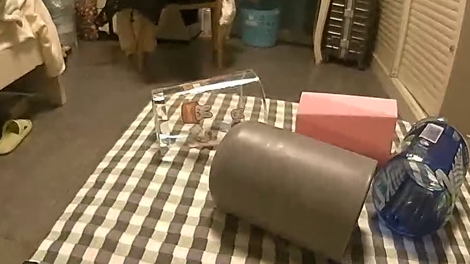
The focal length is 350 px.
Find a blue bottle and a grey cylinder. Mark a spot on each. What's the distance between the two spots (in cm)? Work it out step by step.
Blue bottle: pixel (417, 188), depth: about 21.5 cm
Grey cylinder: pixel (303, 188), depth: about 20.1 cm
Gap across the image: about 9.5 cm
Depth gap = 21.5 - 20.1 = 1.4 cm
Distance = sqrt(gap across the image^2 + depth gap^2) = sqrt(9.5^2 + 1.4^2) = 9.6 cm
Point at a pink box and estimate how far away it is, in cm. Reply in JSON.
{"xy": [354, 123], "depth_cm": 29.7}
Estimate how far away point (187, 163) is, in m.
0.31
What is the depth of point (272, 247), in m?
0.23
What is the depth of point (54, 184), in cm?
111.2
